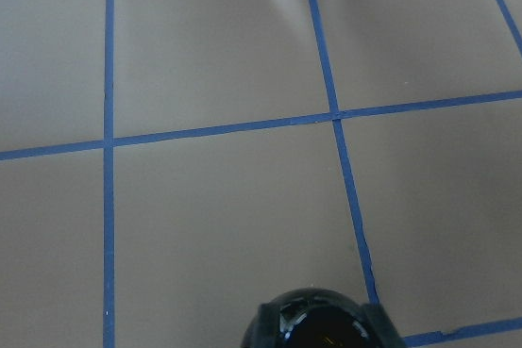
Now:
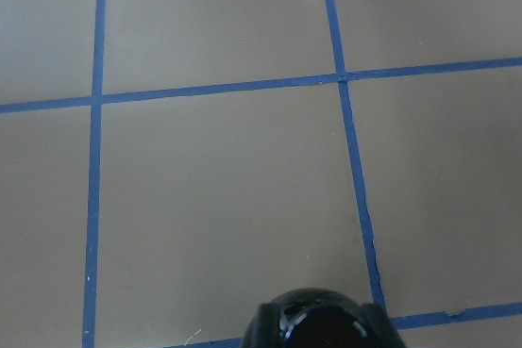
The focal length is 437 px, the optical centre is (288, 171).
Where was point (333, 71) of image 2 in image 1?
[327, 110]
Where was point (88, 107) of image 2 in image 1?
[100, 150]
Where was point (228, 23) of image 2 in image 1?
[229, 68]
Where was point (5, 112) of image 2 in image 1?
[22, 157]
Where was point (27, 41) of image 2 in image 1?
[41, 90]
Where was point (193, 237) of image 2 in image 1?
[204, 269]
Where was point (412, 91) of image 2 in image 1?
[400, 126]
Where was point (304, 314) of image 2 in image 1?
moved
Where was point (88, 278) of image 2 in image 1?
[106, 313]
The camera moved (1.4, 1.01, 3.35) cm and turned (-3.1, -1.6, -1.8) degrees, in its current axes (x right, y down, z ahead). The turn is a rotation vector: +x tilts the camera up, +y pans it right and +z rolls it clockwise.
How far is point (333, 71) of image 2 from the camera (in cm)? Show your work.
Same point in image 1: (327, 110)
Lens distortion: small
Corrected for the turn = (327, 110) rotated by (3.1, 1.6, 1.8) degrees = (342, 87)
Parallax in y = 87 - 71 = 16 px
Pixels from centre = 87 - 171 = -84 px
Depth = (focal length * move down - pixels from centre * move ahead) / parallax = (437 * 1.01 - (-84) * 3.35) / 16 = (441.37 - (-281.4)) / 16 = 722.77 / 16 = 45.2 cm
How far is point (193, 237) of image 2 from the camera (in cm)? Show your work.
Same point in image 1: (204, 269)
Lens distortion: small
Corrected for the turn = (204, 269) rotated by (3.1, 1.6, 1.8) degrees = (215, 242)
Parallax in x = 215 - 193 = 22 px
Pixels from centre = 215 - 288 = -73 px
Depth = (focal length * move right - pixels from centre * move ahead) / parallax = (437 * 1.4 - (-73) * 3.35) / 22 = (611.8 - (-244.55)) / 22 = 856.35 / 22 = 38.9 cm
